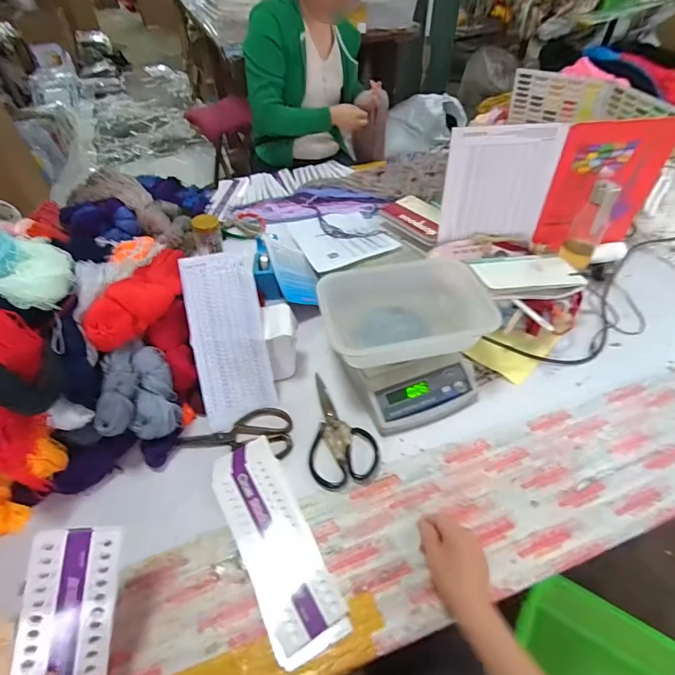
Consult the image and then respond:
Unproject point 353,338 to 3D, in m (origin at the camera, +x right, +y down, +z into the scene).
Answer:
(0.027, 0.002, 0.695)

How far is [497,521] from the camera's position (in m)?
0.580

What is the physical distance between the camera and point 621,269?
3.168 feet

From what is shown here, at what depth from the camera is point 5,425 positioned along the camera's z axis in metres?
0.520

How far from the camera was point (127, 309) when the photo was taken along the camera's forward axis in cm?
63.1

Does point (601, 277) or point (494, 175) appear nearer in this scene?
point (494, 175)

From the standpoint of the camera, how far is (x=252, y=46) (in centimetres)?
124.0

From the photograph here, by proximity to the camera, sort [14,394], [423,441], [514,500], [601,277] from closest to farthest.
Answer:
[14,394]
[514,500]
[423,441]
[601,277]

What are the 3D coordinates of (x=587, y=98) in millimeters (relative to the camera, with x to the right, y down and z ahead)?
(622, -594, 1015)

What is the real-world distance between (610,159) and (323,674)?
101.5 centimetres

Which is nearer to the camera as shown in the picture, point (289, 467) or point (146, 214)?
point (289, 467)

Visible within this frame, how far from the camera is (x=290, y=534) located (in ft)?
1.829

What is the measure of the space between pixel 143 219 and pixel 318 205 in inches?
18.69

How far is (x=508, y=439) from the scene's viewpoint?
2.179ft

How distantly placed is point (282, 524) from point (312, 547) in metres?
0.053

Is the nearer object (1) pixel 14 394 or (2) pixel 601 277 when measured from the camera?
(1) pixel 14 394

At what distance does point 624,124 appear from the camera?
30.58 inches

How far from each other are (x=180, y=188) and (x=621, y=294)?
121.7cm

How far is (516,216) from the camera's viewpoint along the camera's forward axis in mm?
910

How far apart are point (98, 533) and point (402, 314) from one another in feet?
1.851

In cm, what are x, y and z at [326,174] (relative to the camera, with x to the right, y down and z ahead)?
(-3.7, -55.5, 138.3)

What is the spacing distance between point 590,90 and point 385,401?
0.954m

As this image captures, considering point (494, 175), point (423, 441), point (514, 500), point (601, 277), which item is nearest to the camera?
point (514, 500)
